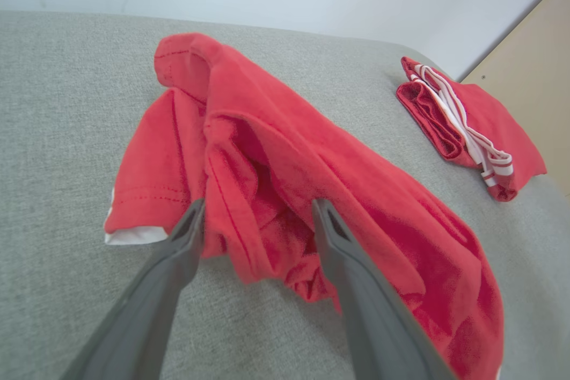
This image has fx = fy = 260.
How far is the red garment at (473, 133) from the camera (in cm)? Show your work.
Physical size ~ 17.1 cm
Endpoints: (416, 62), (519, 189)
Size in pixels = sqrt((519 - 416)**2 + (189 - 62)**2) = 164 px
Distance from the camera = focal length * physical size / size in pixels = 260 * 17.1 / 164 = 27.1 cm
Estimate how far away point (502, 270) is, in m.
0.208
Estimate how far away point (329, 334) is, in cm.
13.2
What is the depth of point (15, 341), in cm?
9.2
